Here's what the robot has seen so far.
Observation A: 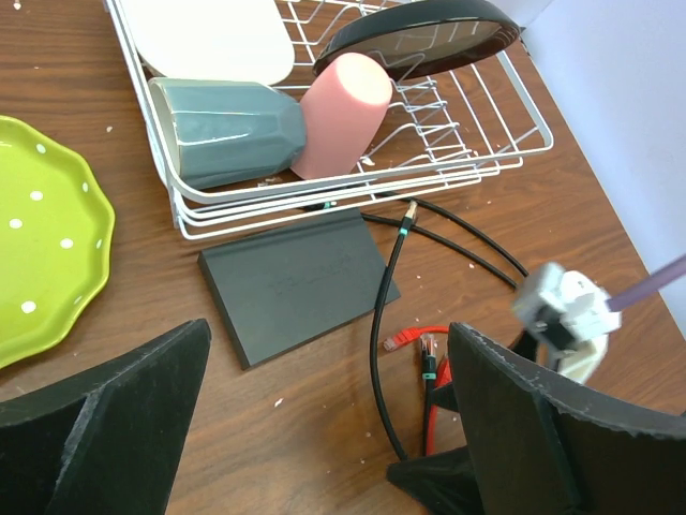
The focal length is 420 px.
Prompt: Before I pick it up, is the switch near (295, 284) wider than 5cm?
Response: yes

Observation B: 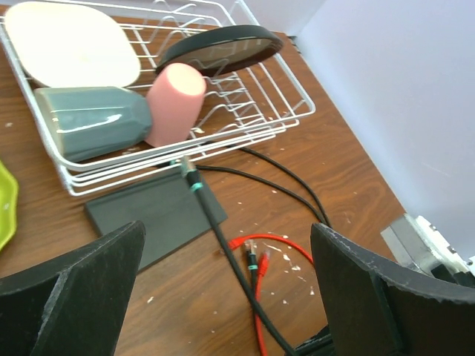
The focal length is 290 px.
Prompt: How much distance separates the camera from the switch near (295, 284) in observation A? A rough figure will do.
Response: 35cm.

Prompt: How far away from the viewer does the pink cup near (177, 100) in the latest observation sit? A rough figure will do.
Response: The camera is 35cm from the pink cup near (177, 100) in the latest observation.

